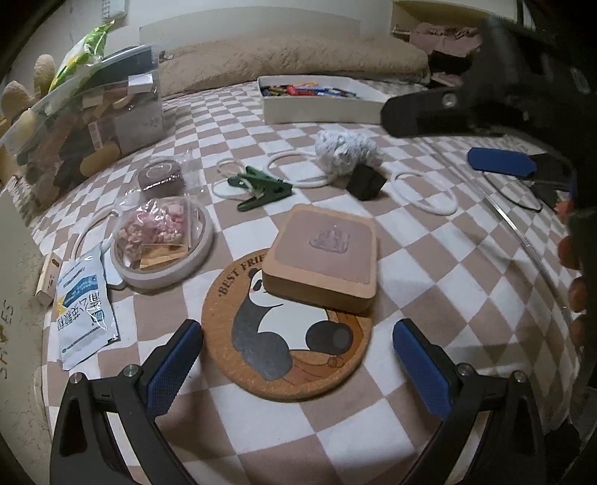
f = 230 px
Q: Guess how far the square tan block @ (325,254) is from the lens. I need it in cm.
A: 13.0 cm
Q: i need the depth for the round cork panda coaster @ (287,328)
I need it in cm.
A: 11.5 cm
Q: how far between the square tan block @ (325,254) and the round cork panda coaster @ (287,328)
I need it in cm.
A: 4.7 cm
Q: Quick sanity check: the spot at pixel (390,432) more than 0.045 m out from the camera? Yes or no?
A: yes
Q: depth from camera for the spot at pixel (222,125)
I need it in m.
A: 0.339 m
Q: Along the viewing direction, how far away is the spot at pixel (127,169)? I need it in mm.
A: 261 mm
